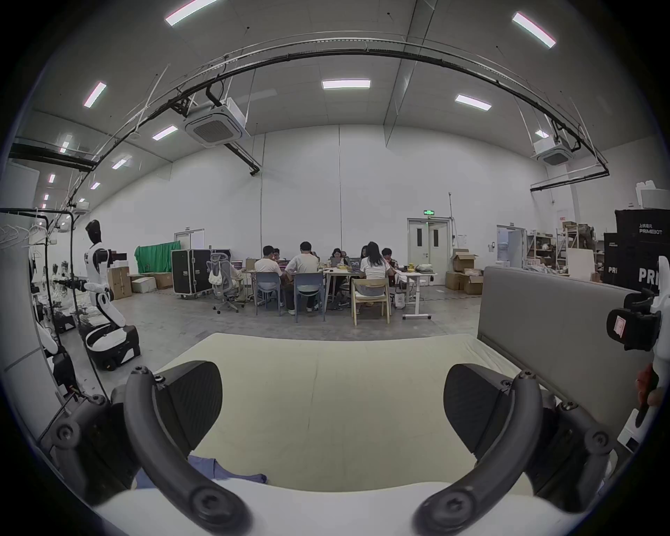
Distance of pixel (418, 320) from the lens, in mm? ~3038 millimeters
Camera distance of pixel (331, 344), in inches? ~50.2 inches
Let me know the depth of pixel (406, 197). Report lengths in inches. ~228.0 inches
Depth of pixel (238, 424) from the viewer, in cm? ~52.5 centimeters
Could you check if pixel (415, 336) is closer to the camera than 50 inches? no
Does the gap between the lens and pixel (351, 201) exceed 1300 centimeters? no
